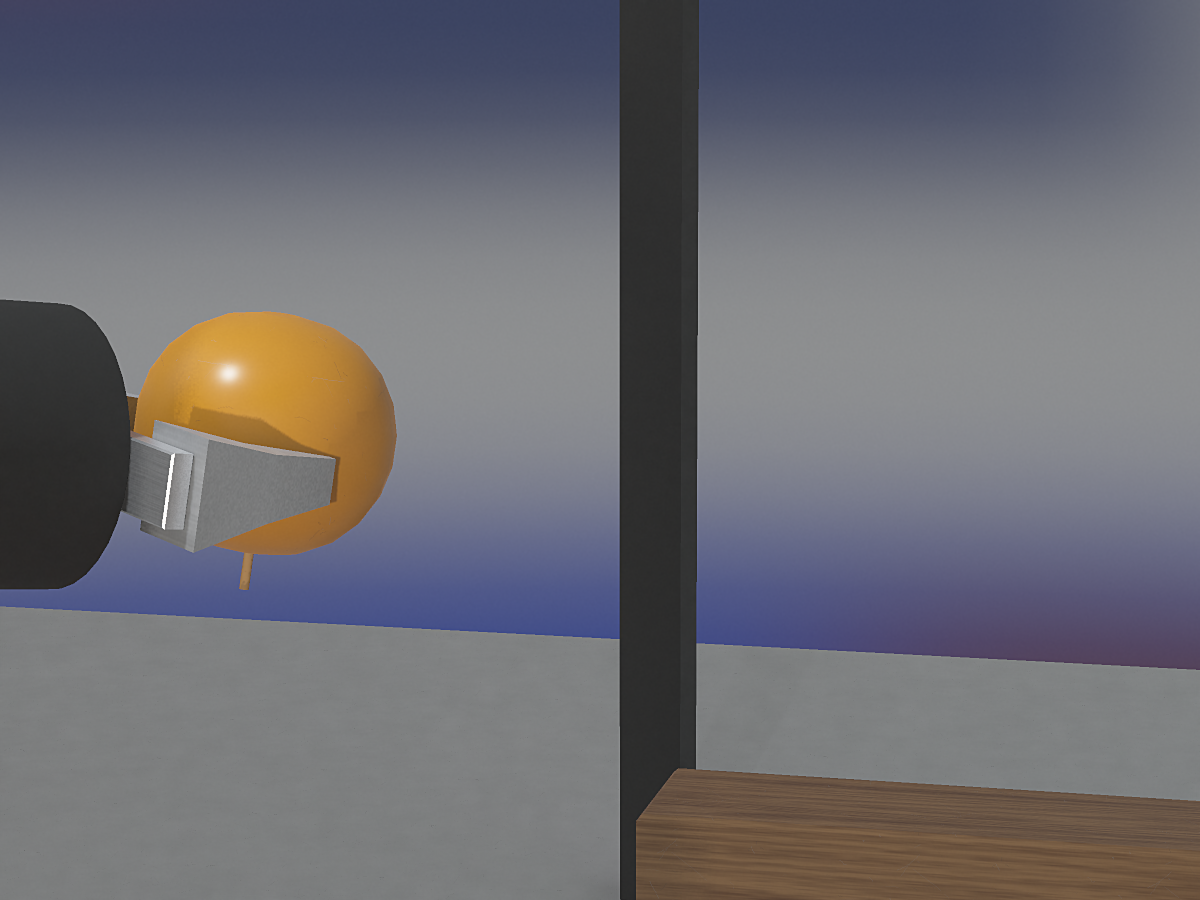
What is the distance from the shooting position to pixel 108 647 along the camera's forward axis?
4.921 metres

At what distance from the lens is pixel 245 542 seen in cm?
72.6

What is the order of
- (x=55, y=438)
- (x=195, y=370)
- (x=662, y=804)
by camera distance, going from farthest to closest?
(x=662, y=804)
(x=195, y=370)
(x=55, y=438)

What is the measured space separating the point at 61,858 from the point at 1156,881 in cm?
216.7

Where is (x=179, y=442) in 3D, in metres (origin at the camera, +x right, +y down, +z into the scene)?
(-0.096, -0.002, 0.674)

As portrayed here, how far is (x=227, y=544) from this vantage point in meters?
0.730

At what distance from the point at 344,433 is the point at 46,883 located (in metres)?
3.069

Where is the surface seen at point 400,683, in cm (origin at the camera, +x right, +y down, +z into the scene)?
(-31.7, 37.1, 467.6)

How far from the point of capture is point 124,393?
2.231ft

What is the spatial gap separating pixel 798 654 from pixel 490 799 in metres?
0.968

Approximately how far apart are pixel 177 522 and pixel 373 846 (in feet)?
10.494

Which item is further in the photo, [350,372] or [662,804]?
[662,804]

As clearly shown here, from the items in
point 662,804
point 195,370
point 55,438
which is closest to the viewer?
point 55,438

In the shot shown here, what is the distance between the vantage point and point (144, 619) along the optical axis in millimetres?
5128

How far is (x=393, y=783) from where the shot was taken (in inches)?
161.92

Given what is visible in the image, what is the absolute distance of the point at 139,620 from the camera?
5120 millimetres

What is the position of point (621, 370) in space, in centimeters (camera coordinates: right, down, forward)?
(2.5, -9.4, 348.7)

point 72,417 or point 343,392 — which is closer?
point 72,417

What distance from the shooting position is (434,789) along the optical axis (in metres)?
4.083

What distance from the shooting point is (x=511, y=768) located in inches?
164.87

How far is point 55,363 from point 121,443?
0.024 meters

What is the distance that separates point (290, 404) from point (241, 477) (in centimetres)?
3.8
